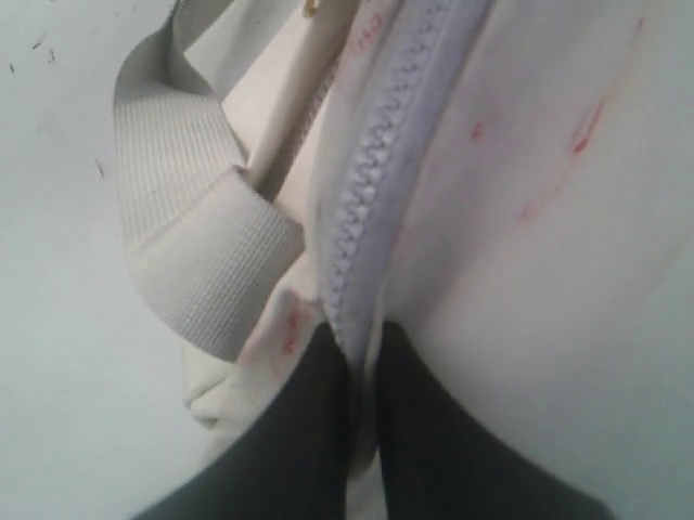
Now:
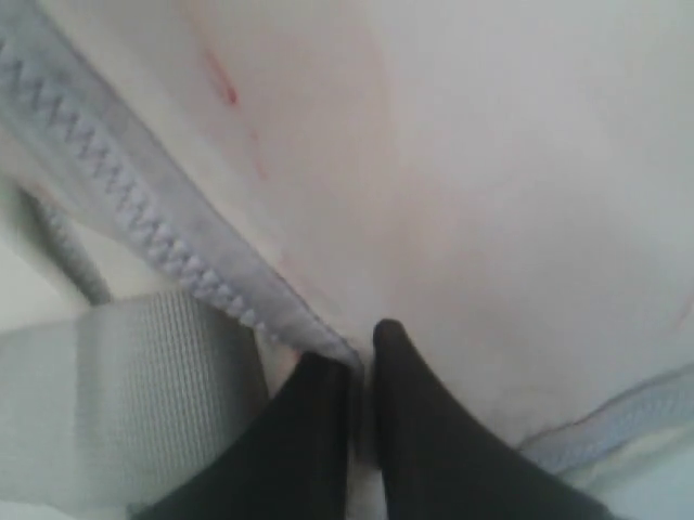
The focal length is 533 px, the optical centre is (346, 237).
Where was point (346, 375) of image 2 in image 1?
on the gripper
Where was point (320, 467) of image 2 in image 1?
on the gripper
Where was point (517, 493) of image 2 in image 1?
on the gripper
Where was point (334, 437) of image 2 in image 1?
on the gripper
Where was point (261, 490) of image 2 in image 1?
on the gripper
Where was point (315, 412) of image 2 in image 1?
on the gripper
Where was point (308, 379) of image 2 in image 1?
on the gripper
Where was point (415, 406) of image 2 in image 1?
on the gripper
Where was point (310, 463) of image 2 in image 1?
on the gripper
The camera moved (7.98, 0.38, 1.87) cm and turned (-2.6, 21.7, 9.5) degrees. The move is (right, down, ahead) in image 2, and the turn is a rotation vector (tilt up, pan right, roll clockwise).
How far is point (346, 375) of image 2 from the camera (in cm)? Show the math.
In image 1: it moves with the camera, so can't triangulate
Depth by eye ≈ 9.7 cm
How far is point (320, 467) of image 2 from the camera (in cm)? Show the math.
In image 1: it moves with the camera, so can't triangulate
Depth by eye ≈ 6.7 cm
